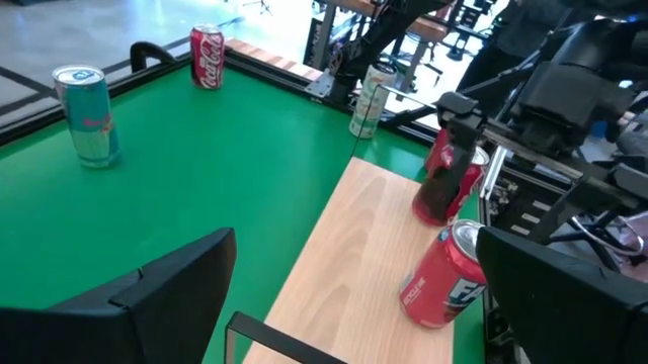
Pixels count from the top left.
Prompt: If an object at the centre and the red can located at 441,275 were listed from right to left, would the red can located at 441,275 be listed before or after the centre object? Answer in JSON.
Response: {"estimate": "before"}

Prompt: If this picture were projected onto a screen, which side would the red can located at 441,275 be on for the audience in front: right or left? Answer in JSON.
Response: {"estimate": "right"}

